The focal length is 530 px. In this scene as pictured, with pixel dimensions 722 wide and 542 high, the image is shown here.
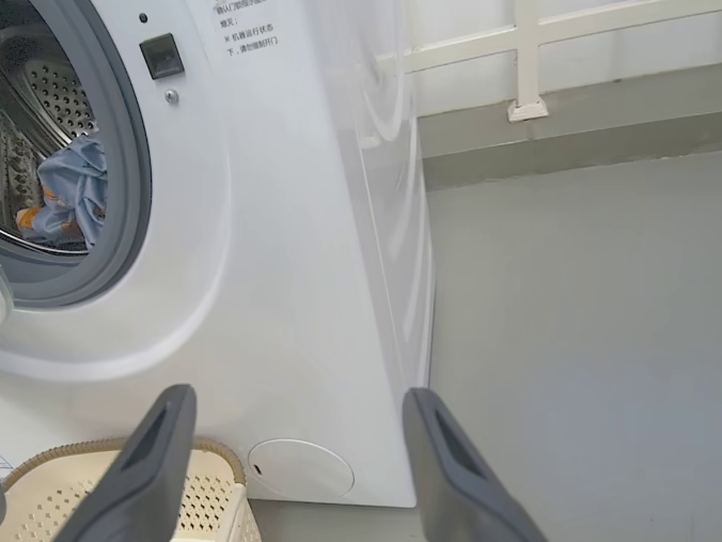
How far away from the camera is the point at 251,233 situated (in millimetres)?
328

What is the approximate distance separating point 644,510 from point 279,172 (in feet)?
1.336

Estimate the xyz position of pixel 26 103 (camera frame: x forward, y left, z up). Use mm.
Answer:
(588, 401, 204)

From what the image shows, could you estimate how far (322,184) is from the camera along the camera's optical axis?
0.305 m

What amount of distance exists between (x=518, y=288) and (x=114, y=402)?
0.522 metres

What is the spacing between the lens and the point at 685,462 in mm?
481

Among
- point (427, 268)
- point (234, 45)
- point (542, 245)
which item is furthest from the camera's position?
point (542, 245)

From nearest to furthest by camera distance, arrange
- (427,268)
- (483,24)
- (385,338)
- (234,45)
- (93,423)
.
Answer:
(234,45) → (385,338) → (93,423) → (427,268) → (483,24)

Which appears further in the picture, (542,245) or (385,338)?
(542,245)

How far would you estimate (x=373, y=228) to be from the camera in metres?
0.361

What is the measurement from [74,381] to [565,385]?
19.56 inches

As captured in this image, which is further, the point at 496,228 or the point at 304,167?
the point at 496,228

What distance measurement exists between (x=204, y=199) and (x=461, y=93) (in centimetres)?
79.4

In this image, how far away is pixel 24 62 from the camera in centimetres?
56.7

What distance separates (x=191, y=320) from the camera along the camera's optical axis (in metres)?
0.384

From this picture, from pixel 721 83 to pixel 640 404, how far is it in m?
0.680

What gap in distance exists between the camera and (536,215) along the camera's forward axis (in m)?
0.867

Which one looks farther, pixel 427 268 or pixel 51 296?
pixel 427 268

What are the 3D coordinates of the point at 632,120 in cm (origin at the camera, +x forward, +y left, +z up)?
(90.9, -42.6, 23.6)

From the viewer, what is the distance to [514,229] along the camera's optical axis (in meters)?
0.848

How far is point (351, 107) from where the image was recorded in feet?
1.061

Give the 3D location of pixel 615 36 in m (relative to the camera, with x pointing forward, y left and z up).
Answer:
(1.009, -0.441, 0.408)

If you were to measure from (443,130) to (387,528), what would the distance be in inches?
29.07
